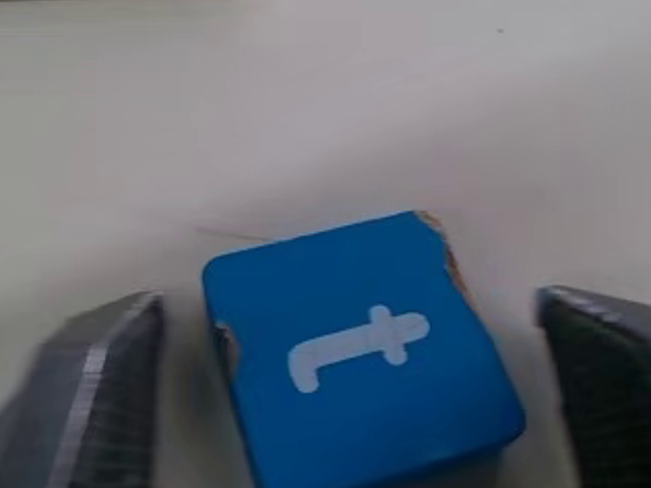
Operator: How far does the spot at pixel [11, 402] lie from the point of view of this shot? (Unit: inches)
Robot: The camera is 2.9 inches from the spot at pixel [11, 402].
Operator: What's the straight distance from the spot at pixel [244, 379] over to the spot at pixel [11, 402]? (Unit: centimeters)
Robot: roughly 2.6 centimeters
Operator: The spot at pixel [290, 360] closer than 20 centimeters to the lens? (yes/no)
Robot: yes
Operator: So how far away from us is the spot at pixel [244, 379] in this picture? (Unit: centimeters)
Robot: Around 9.1 centimeters.
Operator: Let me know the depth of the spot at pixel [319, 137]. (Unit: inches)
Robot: Around 4.6 inches.
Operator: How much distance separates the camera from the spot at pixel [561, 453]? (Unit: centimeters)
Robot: I'd estimate 9.7 centimeters.
